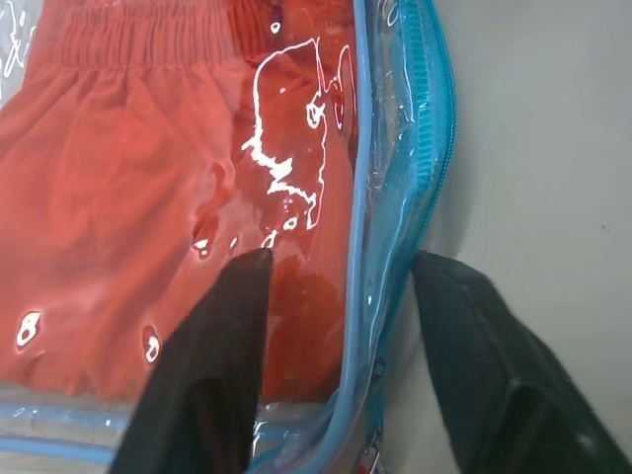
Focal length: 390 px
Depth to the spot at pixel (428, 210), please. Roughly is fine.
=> ~10 cm.
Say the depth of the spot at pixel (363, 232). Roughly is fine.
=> ~10 cm.
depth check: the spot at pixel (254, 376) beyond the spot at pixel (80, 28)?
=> No.
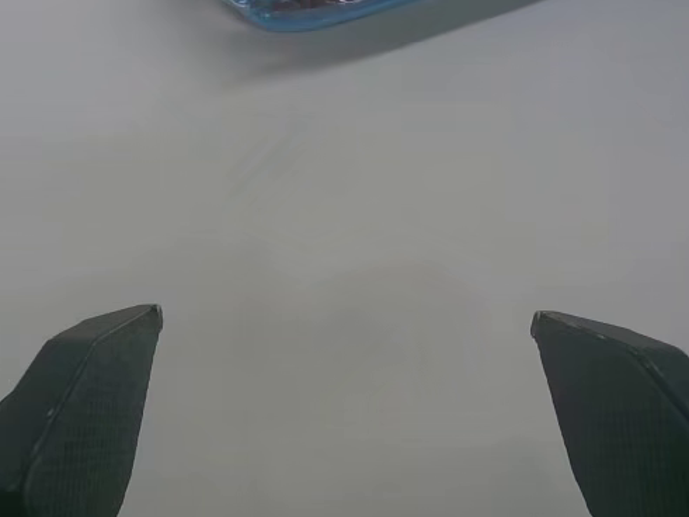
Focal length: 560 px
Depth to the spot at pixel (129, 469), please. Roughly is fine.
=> ~8 cm.
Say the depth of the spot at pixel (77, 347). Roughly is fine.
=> ~7 cm.
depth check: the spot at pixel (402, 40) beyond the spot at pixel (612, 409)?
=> Yes.
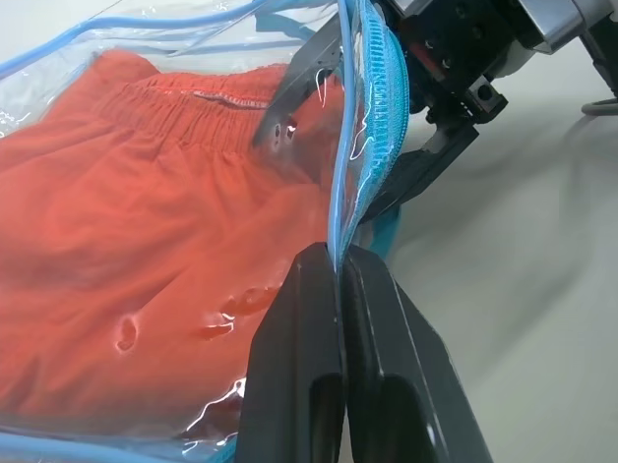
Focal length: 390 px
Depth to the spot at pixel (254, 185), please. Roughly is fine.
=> ~16 cm.
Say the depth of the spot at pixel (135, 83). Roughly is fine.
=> ~20 cm.
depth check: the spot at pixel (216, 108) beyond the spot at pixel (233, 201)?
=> Yes.
